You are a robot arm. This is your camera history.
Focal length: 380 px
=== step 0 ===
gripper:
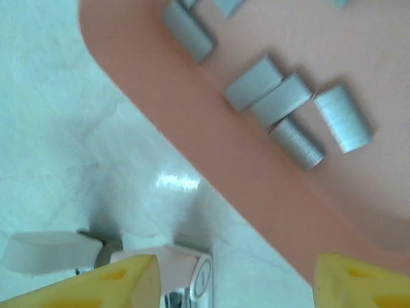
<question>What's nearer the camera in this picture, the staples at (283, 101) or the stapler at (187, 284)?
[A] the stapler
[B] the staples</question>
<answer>[B]</answer>
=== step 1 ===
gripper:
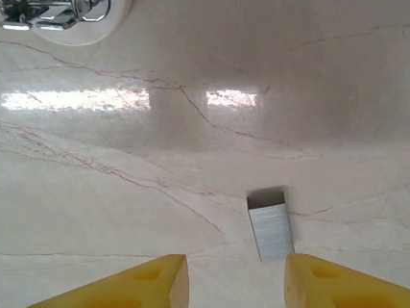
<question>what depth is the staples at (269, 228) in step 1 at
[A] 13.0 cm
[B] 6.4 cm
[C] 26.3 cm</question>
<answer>[A]</answer>
